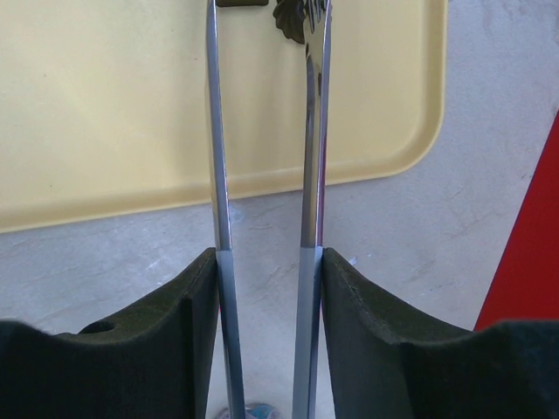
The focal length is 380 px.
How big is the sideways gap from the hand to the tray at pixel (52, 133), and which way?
left: 4.3 in

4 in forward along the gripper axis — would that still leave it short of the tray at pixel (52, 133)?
nope

